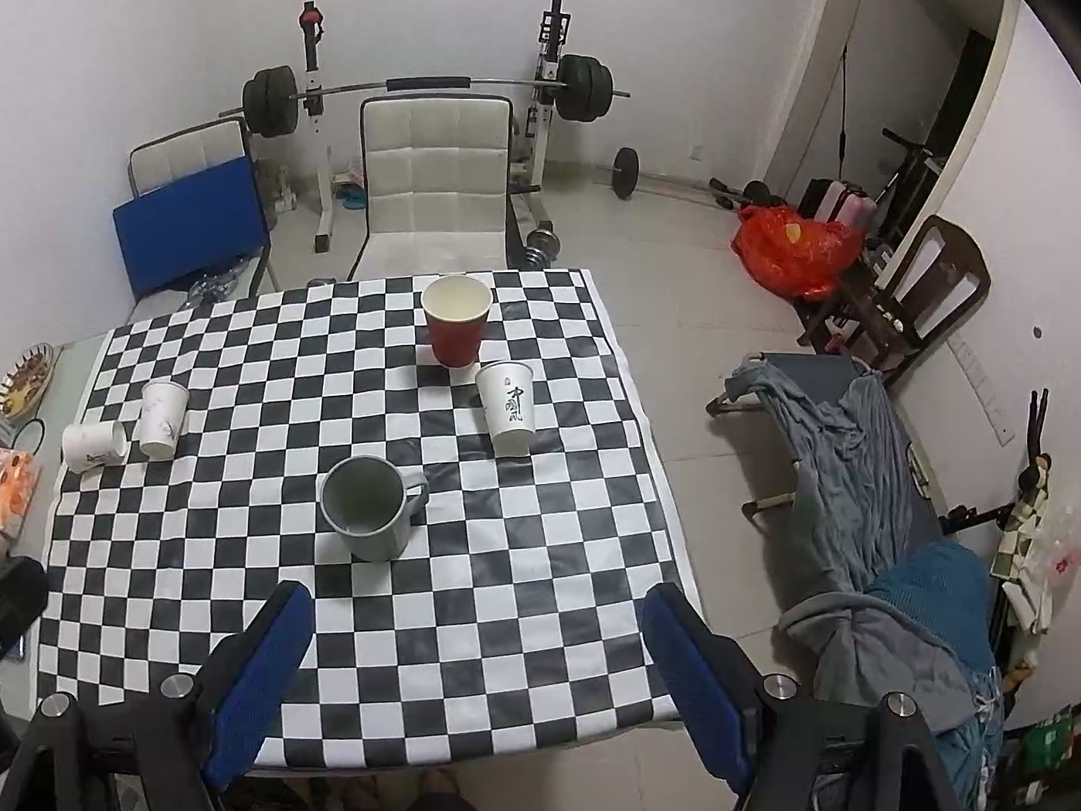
In a photo editor, should I drag the red cup located at [454, 320] right or left to bring it horizontally closer to the white paper cup located at [161, 420]?
left
Suppose the white paper cup located at [161, 420] gets packed so it sits right over the grey mug. In the photo, does the white paper cup located at [161, 420] move left or right?
right
Which of the grey mug or the red cup located at [454, 320] survives longer if the picture is cropped upward from its bottom?
the red cup
Which side of the photo is the grey mug on, left or right?
left
